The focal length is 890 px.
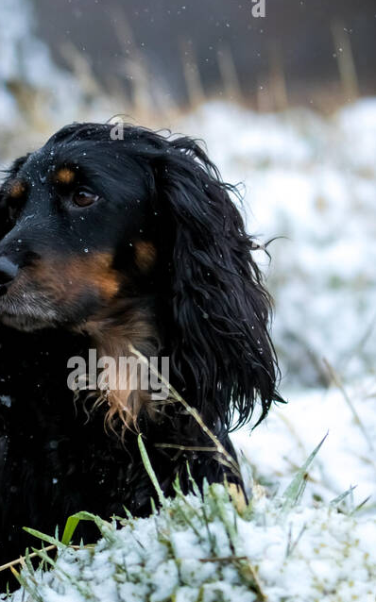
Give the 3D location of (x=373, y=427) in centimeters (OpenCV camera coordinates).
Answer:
(78, 54, 378)

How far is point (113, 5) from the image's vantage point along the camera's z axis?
2137 centimetres

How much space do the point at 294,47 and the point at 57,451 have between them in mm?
18221

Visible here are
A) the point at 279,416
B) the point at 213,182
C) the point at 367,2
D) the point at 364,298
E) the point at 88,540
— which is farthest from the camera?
the point at 367,2

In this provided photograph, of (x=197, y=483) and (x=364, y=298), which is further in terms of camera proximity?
(x=364, y=298)

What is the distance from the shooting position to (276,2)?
68.5 feet

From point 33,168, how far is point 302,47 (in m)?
18.1

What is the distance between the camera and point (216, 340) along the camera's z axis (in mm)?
2915

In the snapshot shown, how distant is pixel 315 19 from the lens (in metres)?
20.4

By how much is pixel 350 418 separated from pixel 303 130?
19.6ft

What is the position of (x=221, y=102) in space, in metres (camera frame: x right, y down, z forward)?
(0.36, -2.21, 10.46)

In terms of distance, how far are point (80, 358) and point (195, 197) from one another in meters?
0.66

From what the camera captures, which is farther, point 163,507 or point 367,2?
point 367,2

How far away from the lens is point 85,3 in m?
21.7

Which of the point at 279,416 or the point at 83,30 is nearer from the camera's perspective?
the point at 279,416

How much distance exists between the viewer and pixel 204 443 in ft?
9.24

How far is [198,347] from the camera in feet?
9.40

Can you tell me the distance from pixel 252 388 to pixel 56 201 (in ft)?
2.91

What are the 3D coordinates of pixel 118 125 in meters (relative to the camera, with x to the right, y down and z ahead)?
(-0.24, -0.60, 3.17)

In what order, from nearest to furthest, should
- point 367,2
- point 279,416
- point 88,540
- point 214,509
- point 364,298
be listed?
1. point 214,509
2. point 88,540
3. point 279,416
4. point 364,298
5. point 367,2

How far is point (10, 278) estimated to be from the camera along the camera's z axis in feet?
8.70

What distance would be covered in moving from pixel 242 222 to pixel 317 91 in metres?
11.5

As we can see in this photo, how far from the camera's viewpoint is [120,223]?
2.92 meters
